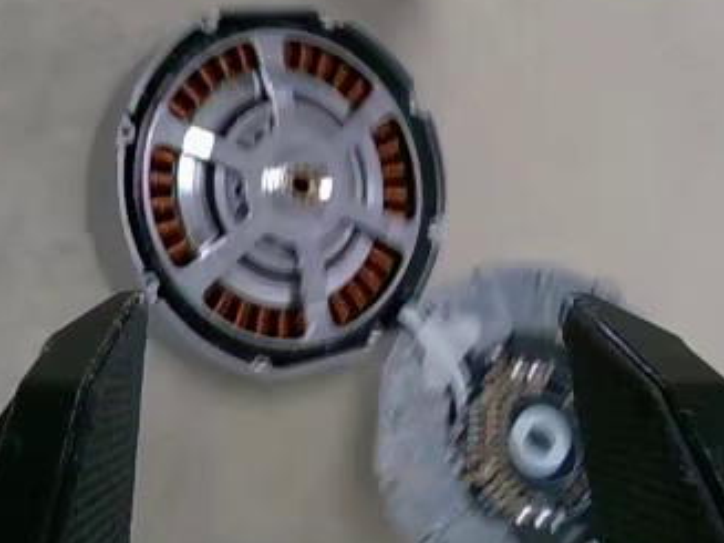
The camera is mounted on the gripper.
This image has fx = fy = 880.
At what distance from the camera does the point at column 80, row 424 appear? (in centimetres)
7.8 cm.
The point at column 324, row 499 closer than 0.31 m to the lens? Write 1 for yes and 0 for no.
1
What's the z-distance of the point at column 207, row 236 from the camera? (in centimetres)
19.1 cm.
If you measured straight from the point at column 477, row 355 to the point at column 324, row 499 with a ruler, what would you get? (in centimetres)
5.2 cm.
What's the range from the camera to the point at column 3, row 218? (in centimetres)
18.6 cm.
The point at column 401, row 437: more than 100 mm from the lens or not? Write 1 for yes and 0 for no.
1
